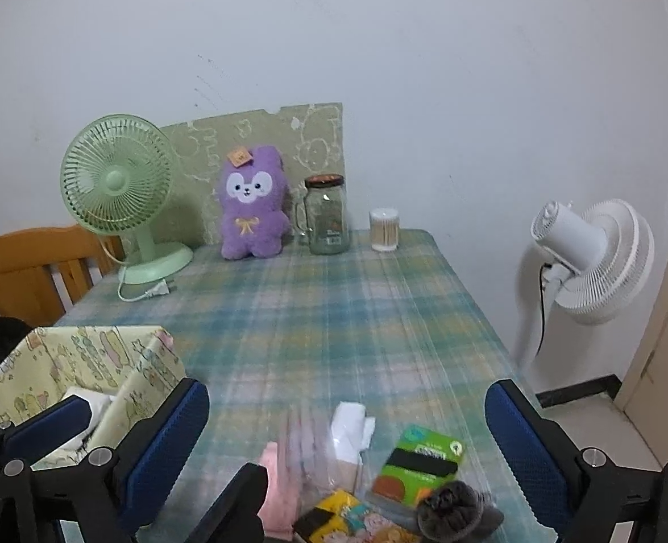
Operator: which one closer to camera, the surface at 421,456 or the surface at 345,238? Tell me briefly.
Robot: The surface at 421,456.
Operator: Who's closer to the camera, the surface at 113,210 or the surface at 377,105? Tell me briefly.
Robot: The nearer one is the surface at 113,210.
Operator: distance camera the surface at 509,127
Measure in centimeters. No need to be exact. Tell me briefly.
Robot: Close to 66 centimeters.
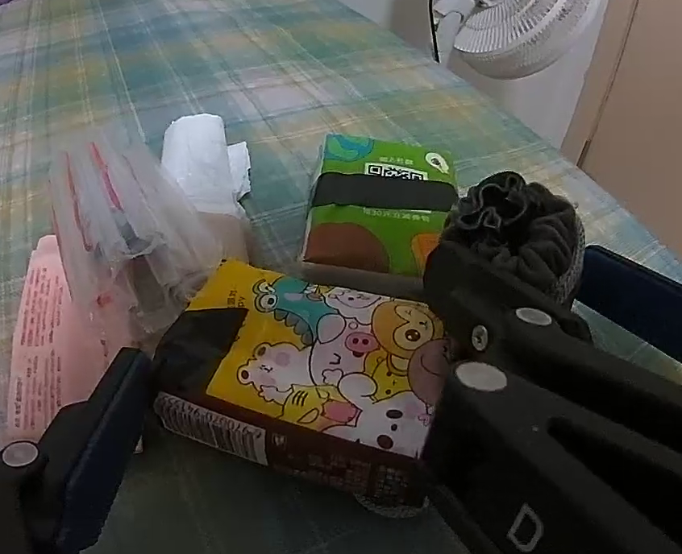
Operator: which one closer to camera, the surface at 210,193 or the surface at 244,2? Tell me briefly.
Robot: The surface at 210,193.
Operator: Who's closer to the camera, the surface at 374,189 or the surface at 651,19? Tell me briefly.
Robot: The nearer one is the surface at 374,189.
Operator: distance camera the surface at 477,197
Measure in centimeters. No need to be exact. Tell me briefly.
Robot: Close to 13 centimeters.
